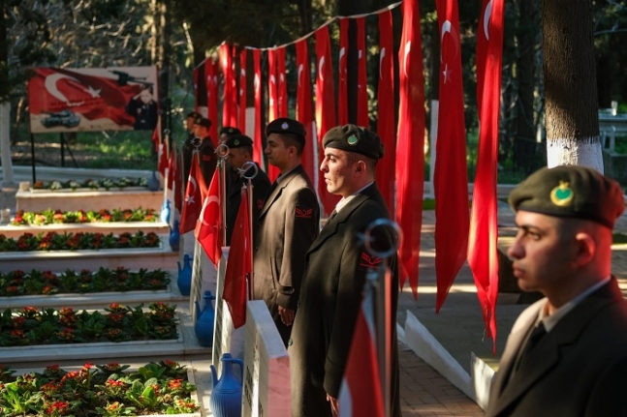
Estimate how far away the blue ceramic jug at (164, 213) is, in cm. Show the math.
Opposite edges: (167, 199), (164, 223)
Physical span ≈ 36.0 cm
Apparent span = √((167 − 164)² + (223 − 199)²) = 24 px
Focal length ≈ 1110 px
Depth = focal length × physical span / apparent span = 1110 × 36.0 / 24 = 1665.0 cm
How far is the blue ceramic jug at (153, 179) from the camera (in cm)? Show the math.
Opposite edges: (153, 171), (153, 191)
Physical span ≈ 37.2 cm
Apparent span = 191 − 171 = 20 px
Depth = focal length × physical span / apparent span = 1110 × 37.2 / 20 = 2064.6 cm
